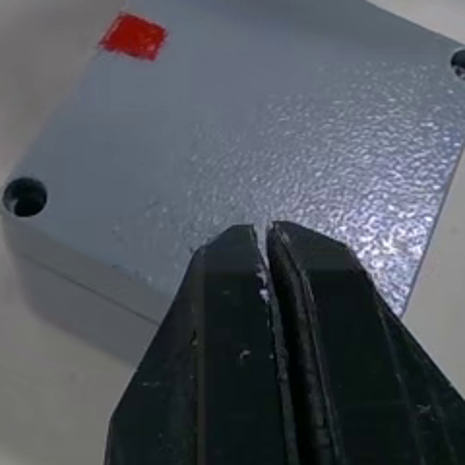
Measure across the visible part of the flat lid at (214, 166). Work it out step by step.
True span ≈ 7.0 cm
Opposite edges: (64, 99), (423, 260)
Apparent span = sqrt((423 - 64)^2 + (260 - 99)^2) = 393 px
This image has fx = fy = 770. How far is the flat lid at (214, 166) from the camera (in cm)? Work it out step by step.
Distance = focal length * true span / apparent span = 770 * 7.0 / 393 = 13.7 cm
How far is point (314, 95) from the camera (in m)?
0.145
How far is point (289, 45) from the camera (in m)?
0.150
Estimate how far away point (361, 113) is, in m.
0.145
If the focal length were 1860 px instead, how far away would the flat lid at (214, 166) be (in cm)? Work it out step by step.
Distance = focal length * true span / apparent span = 1860 * 7.0 / 393 = 33.1 cm
